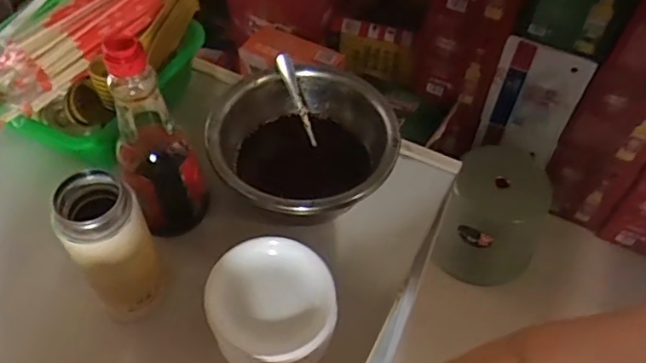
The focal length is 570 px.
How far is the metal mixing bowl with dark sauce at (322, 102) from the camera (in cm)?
56.6
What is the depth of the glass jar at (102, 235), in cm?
45.9
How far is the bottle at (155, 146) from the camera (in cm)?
48.5
